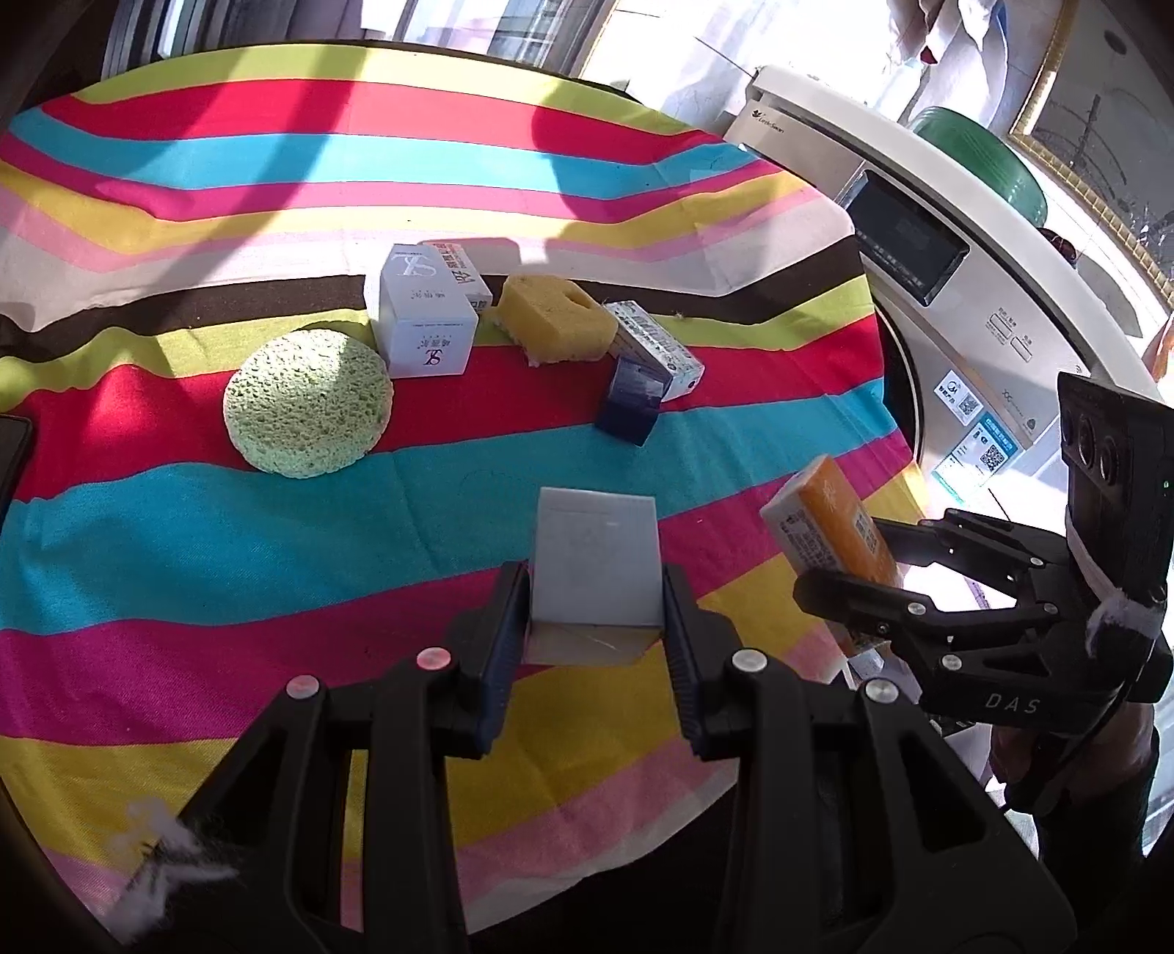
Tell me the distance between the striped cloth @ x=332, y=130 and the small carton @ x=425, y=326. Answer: around 324mm
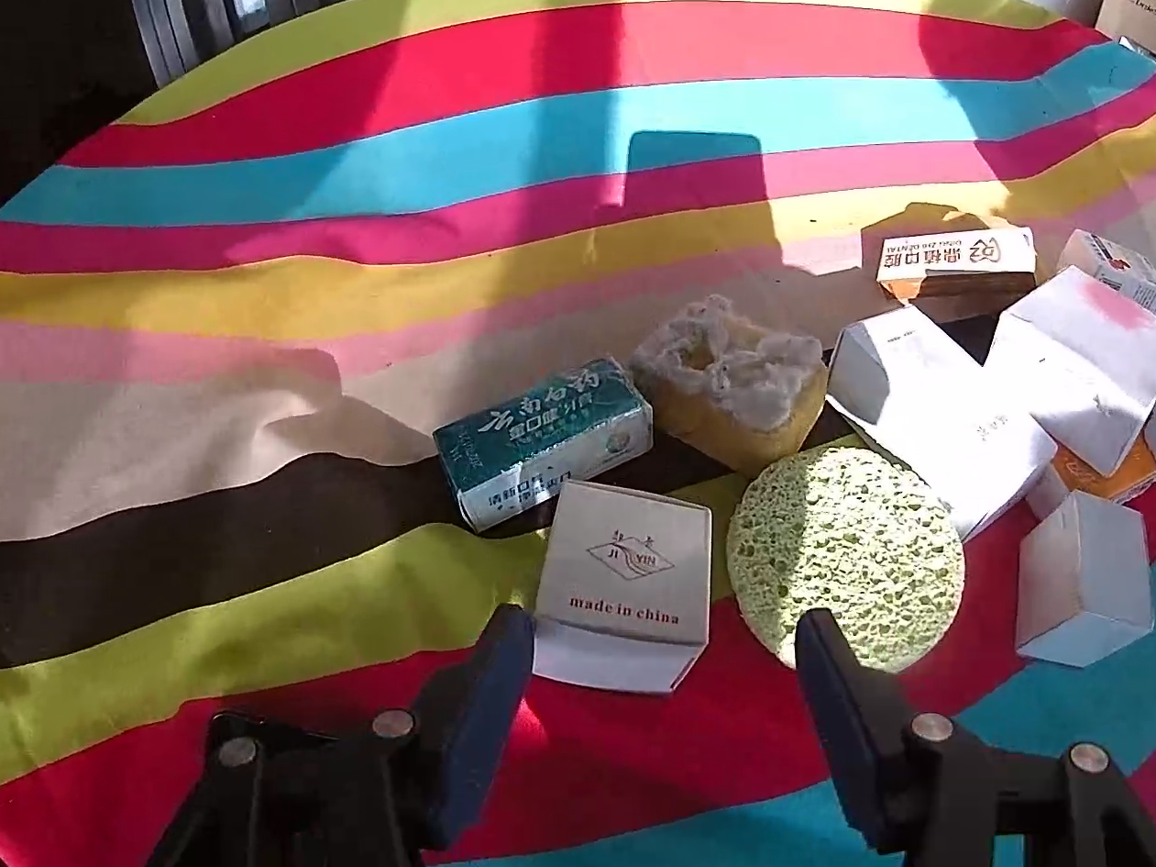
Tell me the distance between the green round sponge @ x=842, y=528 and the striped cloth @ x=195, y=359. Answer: around 248mm
